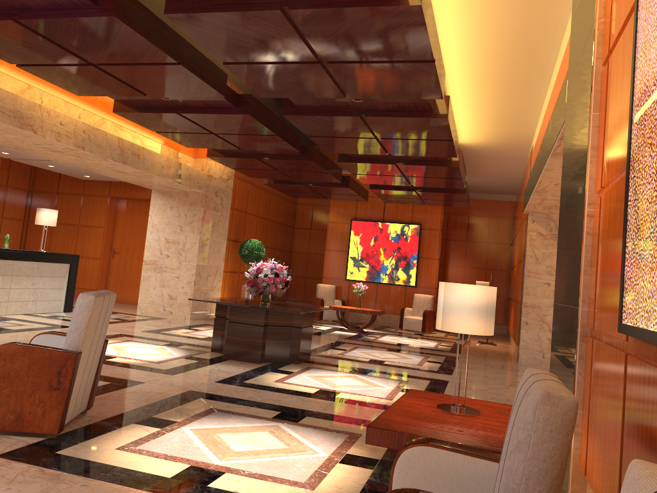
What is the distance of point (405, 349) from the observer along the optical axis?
1060cm

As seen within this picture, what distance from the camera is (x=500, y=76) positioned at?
307 inches

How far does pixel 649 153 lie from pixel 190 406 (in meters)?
4.13

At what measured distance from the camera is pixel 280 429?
14.7 ft

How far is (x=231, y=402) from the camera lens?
5217mm

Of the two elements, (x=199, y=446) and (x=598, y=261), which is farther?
(x=199, y=446)

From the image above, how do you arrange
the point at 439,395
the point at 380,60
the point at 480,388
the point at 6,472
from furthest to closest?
the point at 480,388, the point at 380,60, the point at 439,395, the point at 6,472

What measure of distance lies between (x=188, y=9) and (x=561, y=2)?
12.0 ft

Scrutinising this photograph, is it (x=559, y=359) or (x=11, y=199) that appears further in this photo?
(x=11, y=199)

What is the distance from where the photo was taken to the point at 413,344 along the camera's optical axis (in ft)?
38.1

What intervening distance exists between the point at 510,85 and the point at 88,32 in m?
5.58

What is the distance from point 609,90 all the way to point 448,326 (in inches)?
63.6

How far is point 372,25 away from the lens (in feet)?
15.1

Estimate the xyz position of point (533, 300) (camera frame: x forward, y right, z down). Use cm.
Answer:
(1026, 370, 139)

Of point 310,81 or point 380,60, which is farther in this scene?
point 310,81

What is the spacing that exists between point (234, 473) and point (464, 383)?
15.5 ft

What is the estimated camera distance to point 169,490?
309 centimetres

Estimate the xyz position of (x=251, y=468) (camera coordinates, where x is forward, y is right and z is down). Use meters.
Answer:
(3.54, -0.48, 1.53)

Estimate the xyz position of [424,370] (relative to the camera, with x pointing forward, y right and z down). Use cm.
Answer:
(824, 139, 213)

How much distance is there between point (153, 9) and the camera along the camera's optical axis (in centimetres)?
677

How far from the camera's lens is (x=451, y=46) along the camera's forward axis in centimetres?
701

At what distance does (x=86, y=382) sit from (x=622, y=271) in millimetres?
3606

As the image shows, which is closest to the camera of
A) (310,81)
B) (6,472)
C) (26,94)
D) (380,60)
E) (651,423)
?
(651,423)
